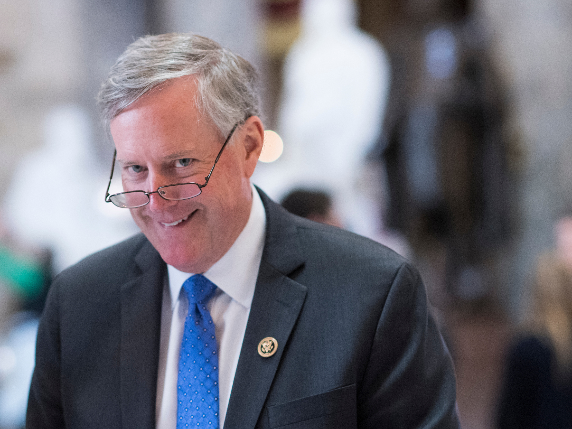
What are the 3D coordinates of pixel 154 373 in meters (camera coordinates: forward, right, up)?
(2.89, -0.30, -0.37)

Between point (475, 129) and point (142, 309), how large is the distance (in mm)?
13876

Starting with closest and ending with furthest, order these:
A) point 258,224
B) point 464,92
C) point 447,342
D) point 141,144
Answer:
point 141,144 → point 258,224 → point 447,342 → point 464,92

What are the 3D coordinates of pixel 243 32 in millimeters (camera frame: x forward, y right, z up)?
(11104, -377, 1619)

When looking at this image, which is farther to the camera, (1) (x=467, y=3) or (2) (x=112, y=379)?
(1) (x=467, y=3)

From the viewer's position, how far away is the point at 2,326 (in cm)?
1044

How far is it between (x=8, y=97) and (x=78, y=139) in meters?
0.86

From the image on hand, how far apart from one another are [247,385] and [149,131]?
0.58m

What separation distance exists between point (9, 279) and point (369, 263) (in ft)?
25.5

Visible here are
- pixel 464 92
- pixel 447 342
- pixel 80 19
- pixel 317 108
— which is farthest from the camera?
pixel 464 92

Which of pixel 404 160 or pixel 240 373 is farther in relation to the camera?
pixel 404 160

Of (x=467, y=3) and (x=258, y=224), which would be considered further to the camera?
(x=467, y=3)

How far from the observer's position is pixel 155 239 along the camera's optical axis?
2793mm

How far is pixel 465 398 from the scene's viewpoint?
11600mm

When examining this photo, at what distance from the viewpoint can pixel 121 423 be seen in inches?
112

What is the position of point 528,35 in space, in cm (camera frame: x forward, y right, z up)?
(1392, 270, 200)

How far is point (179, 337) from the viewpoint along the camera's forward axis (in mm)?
3000

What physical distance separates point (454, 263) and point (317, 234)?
14487 mm

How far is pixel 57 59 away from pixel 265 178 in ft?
14.5

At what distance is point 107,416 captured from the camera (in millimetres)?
2868

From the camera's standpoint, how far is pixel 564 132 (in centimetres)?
1364

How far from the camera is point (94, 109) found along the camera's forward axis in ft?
42.5

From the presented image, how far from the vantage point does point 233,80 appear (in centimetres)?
283
